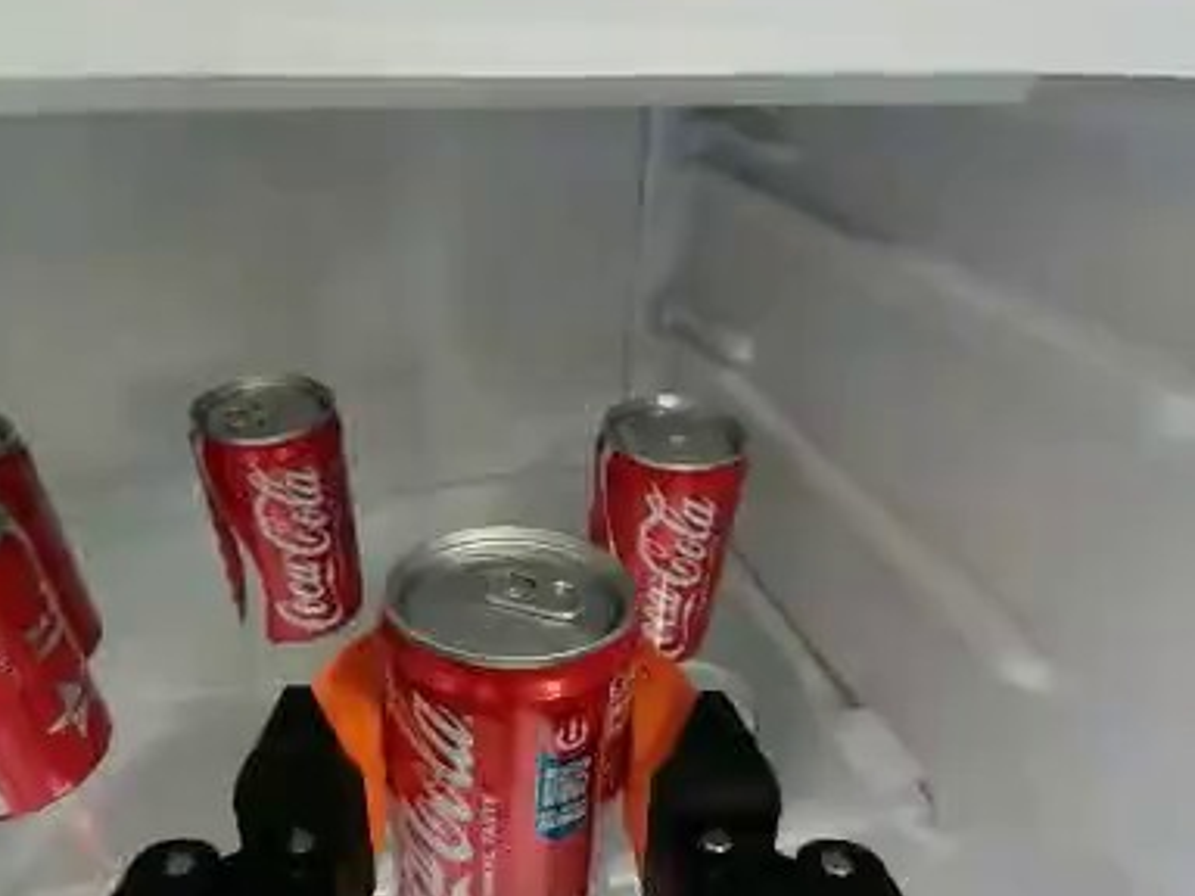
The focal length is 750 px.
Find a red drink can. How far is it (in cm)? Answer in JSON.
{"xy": [667, 449], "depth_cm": 27.4}
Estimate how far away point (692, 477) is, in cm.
26.8
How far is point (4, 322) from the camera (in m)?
0.373
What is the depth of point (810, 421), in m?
0.301
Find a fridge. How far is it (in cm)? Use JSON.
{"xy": [994, 129], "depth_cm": 20.5}
